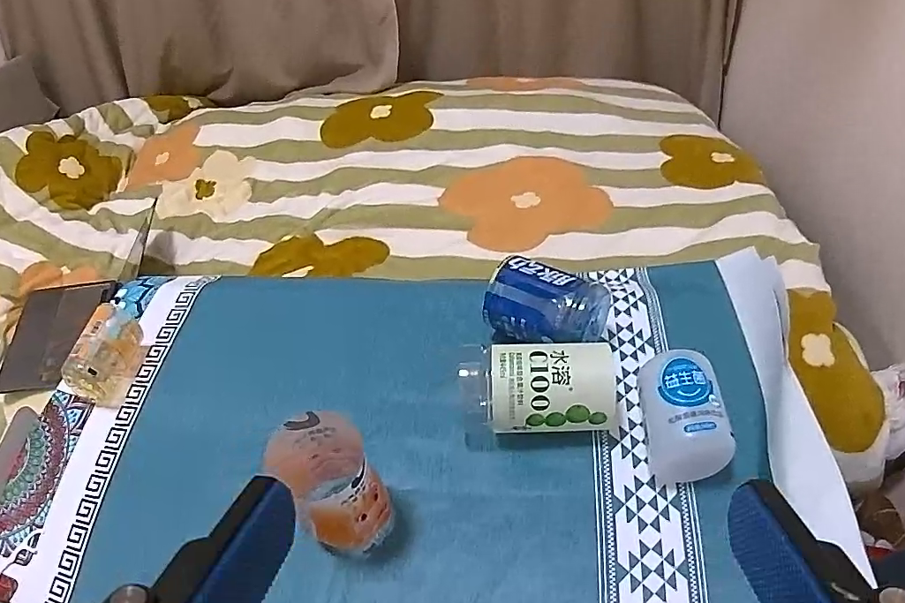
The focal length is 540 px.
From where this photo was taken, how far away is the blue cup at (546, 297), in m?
0.407 m
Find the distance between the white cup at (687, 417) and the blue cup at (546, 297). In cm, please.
14.0 cm
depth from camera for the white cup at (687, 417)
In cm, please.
33.0 cm
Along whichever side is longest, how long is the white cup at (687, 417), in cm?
9.2 cm
